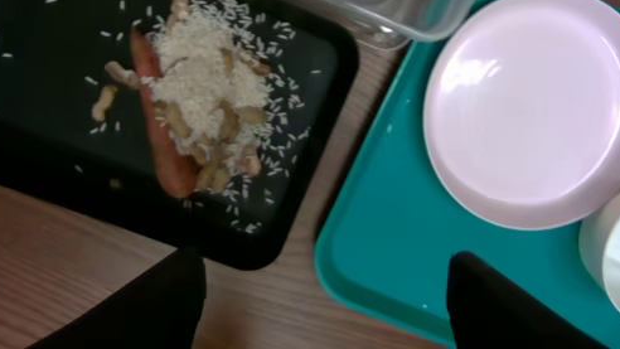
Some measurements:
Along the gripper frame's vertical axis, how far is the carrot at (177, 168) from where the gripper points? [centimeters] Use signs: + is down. +8.5
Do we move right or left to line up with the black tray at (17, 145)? left
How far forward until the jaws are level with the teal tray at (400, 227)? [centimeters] 19.6
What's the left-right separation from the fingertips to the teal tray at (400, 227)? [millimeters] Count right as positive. +60
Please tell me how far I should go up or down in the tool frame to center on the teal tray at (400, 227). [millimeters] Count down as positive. +154
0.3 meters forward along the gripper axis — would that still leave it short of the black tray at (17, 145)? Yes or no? No.
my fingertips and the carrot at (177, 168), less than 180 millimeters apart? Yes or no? No.
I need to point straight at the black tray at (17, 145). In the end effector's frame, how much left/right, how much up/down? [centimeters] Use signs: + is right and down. [-23.4, +7.7]
